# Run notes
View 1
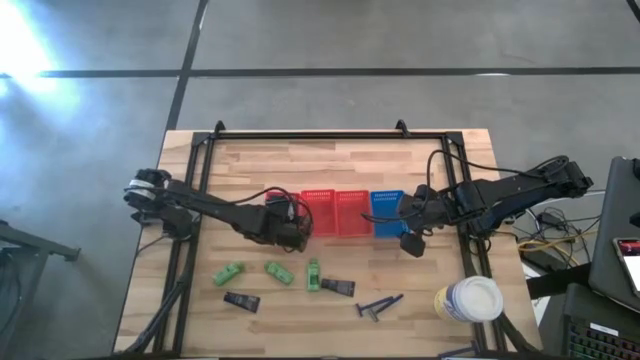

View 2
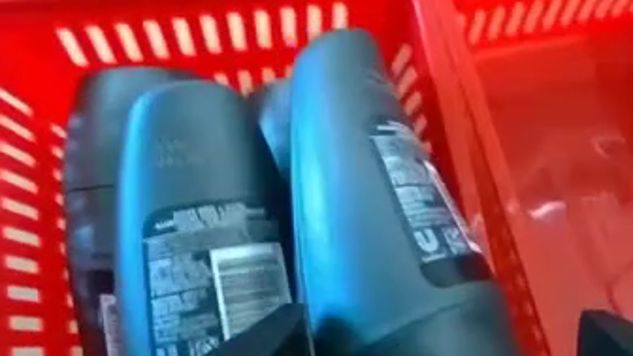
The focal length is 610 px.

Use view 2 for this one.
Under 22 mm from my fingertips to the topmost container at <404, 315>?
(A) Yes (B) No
(A)
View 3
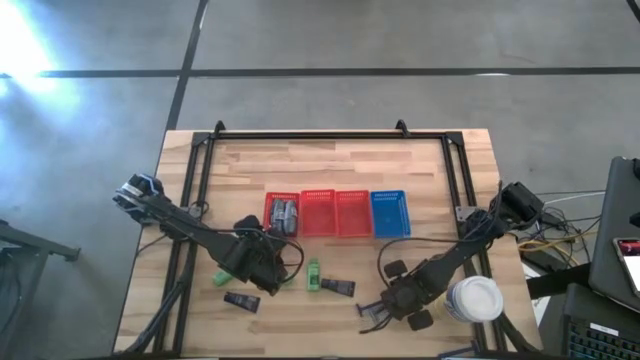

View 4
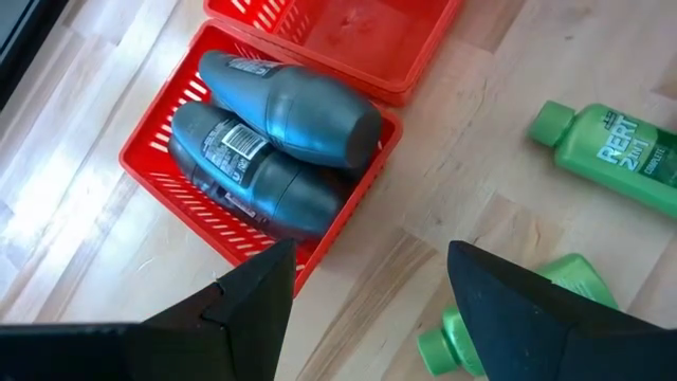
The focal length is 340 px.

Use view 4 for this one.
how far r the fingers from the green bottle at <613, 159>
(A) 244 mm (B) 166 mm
(B)
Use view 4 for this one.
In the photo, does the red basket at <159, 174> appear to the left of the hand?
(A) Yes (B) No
(A)
